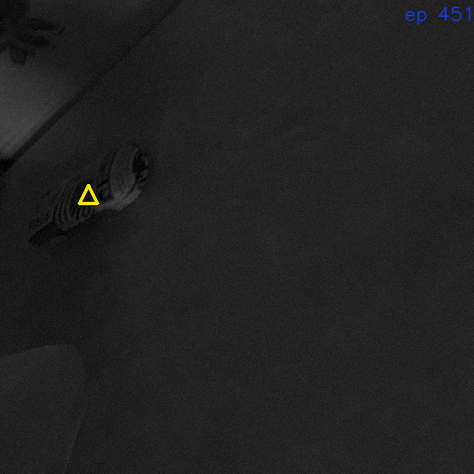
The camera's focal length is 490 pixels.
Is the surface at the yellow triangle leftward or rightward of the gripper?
left
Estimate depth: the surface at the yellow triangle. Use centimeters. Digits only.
42
